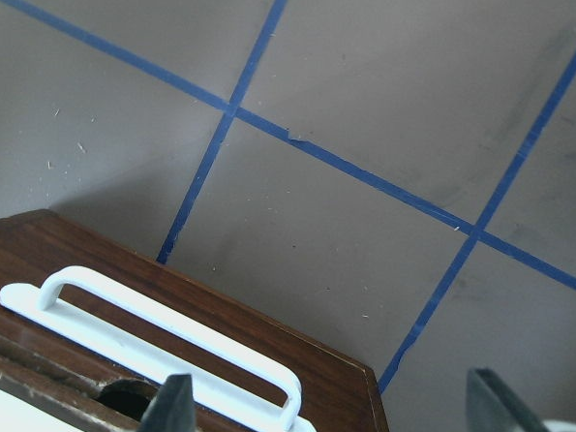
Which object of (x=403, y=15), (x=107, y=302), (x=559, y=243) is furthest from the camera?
(x=559, y=243)

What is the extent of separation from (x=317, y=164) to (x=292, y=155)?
0.02 meters

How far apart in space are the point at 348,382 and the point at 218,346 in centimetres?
16.4

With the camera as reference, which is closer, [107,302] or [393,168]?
[107,302]

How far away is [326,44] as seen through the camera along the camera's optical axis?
378 millimetres

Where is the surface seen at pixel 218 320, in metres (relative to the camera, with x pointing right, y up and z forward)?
(-0.057, -0.085, 0.369)

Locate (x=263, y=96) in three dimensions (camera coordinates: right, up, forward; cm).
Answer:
(-2.1, 10.3, 38.9)

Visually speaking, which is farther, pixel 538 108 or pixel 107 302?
pixel 538 108

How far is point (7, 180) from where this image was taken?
419mm

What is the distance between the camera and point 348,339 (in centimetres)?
42.3

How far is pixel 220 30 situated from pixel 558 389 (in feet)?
1.47

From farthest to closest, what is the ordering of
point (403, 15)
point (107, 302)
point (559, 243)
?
point (559, 243) → point (403, 15) → point (107, 302)

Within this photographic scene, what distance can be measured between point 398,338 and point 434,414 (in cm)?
8.6

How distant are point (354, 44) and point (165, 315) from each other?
0.27 metres

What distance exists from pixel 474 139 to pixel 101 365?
33.1 cm

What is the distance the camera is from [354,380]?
0.39 metres

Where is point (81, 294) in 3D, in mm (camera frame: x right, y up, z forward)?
(-138, -53, 302)

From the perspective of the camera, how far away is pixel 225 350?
258mm

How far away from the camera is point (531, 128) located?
14.92 inches

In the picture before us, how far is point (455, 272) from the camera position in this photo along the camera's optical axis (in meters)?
0.41

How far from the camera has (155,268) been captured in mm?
404

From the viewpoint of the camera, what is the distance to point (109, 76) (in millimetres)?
395
